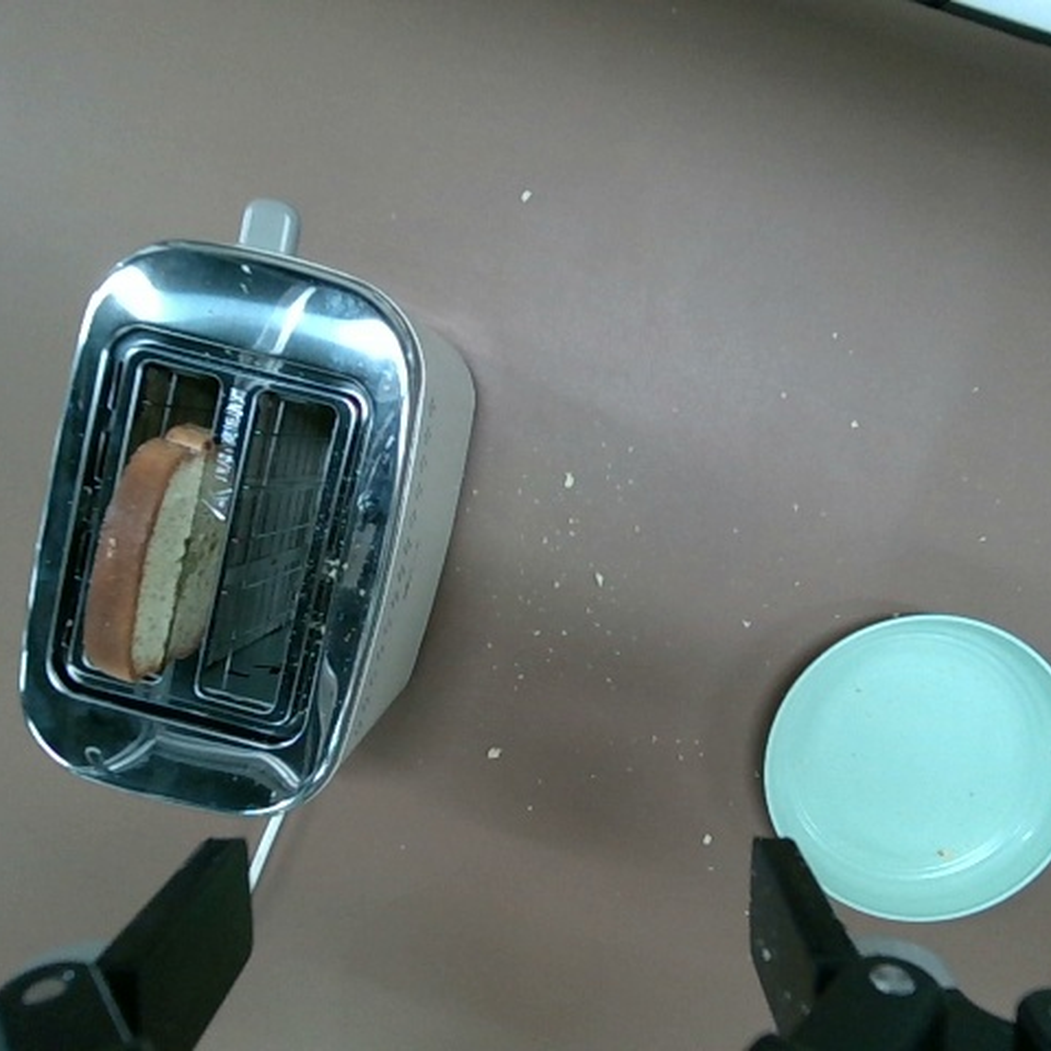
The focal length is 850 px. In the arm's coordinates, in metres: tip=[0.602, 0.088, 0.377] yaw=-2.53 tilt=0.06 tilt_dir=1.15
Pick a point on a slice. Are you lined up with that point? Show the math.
Slice: pixel (158, 550)
Going straight down, the gripper lands at: (573, 560)
Gap right in the image ≈ -0.155 m
Gap up in the image ≈ 0.039 m
Image right, in the arm's axes = (cos(yaw), sin(yaw)) = (cos(-2.53), sin(-2.53)) = (-0.819, -0.574)
Image up, in the arm's axes = (-sin(yaw), cos(yaw)) = (0.574, -0.819)
Move = gap right × image right + gap up × image up = -0.155 × (-0.819, -0.574) + 0.039 × (0.574, -0.819) = (0.149, 0.057) m
New position = tip + move = (0.602, 0.088) + (0.149, 0.057) = (0.751, 0.145) m
Length of the move = √(0.149² + 0.057²) = 0.160 m
Lined up (within 0.02 m)? 0.160 ≥ 0.02, so no
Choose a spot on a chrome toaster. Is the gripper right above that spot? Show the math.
Chrome toaster: pixel (233, 537)
Going straight down, the gripper lands at: (573, 560)
Gap right in the image ≈ -0.144 m
Gap up in the image ≈ 0.039 m
Image right, in the arm's axes = (cos(yaw), sin(yaw)) = (cos(-2.53), sin(-2.53)) = (-0.819, -0.574)
Image up, in the arm's axes = (-sin(yaw), cos(yaw)) = (0.574, -0.819)
Move = gap right × image right + gap up × image up = -0.144 × (-0.819, -0.574) + 0.039 × (0.574, -0.819) = (0.140, 0.051) m
New position = tip + move = (0.602, 0.088) + (0.140, 0.051) = (0.742, 0.139) m
Length of the move = √(0.140² + 0.051²) = 0.149 m
Lined up (within 0.02 m)? 0.149 ≥ 0.02, so no
